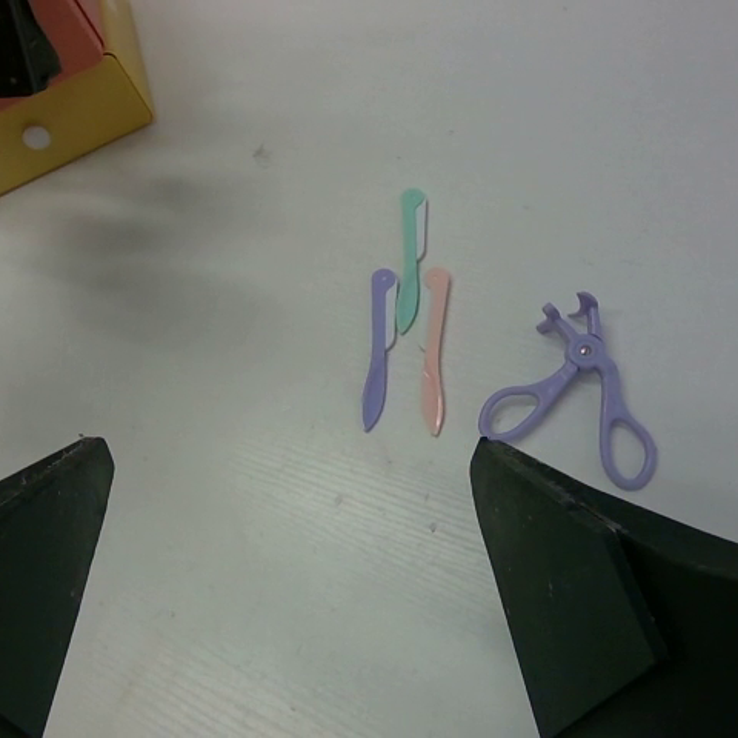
Query: Is the gap between the fingertips and the pastel tools smaller than 0.1 m? Answer yes or no.
Result: No.
